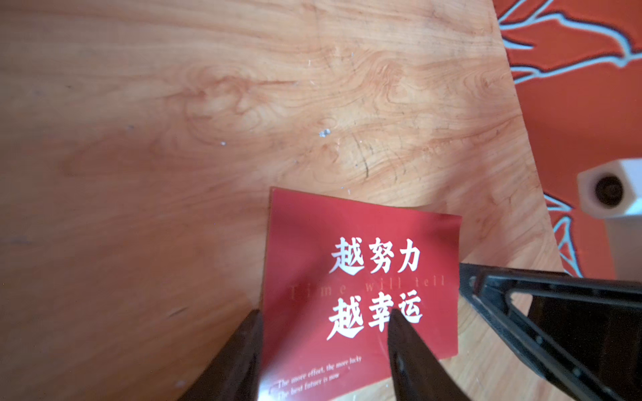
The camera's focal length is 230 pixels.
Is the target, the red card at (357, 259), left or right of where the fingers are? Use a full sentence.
With respect to the fingers, the red card at (357, 259) is located on the right.
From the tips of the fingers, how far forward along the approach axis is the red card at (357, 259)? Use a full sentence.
The approach-axis offset between the TCP and the red card at (357, 259) is 3.4 centimeters.
